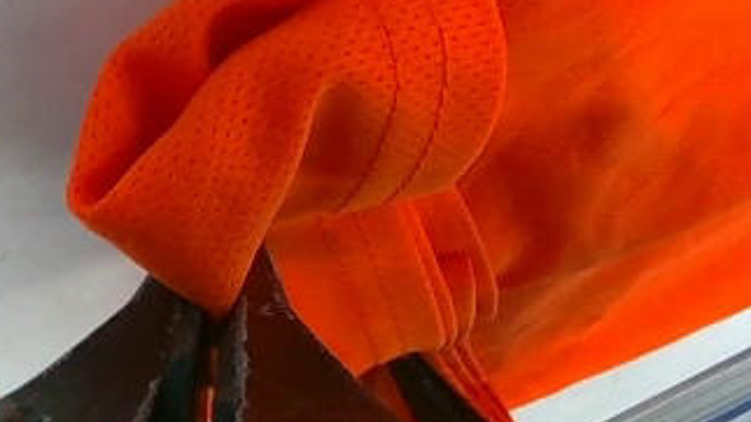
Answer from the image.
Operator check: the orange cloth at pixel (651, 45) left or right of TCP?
right

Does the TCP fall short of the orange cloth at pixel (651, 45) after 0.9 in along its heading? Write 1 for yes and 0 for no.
1

